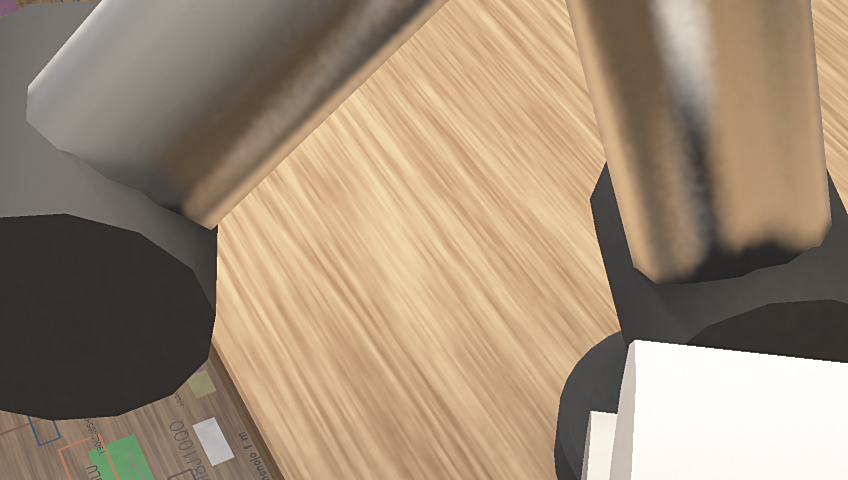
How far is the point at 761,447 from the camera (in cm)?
17.5

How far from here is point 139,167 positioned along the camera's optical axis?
406mm

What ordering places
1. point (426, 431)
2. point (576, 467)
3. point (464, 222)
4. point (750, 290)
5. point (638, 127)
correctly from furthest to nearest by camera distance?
point (464, 222) > point (426, 431) > point (576, 467) > point (750, 290) > point (638, 127)

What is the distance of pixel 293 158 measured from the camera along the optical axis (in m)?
0.774

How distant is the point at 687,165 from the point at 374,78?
1.355 feet

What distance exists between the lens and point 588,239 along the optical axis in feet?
2.382

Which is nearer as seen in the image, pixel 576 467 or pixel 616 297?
pixel 616 297

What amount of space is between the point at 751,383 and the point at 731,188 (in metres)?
0.265

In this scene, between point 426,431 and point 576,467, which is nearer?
point 576,467

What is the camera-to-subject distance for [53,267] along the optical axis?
1.333 feet

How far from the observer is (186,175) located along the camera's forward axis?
408 millimetres

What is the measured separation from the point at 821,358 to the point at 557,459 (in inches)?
6.21

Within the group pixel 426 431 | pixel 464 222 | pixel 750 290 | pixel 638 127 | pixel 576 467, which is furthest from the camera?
pixel 464 222

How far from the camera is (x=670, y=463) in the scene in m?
0.173

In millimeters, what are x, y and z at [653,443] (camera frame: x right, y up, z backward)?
(30, -27, -176)

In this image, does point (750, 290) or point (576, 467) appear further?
point (576, 467)

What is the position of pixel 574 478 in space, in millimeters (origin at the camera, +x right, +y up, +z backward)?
(65, -104, -583)

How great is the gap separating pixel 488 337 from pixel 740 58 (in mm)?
299

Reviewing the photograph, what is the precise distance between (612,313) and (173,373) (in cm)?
30.2

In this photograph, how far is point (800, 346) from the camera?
18.85 inches

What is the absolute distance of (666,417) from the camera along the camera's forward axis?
179 millimetres

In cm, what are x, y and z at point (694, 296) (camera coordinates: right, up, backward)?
(9.6, -2.0, -47.7)

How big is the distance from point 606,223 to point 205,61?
0.707 ft
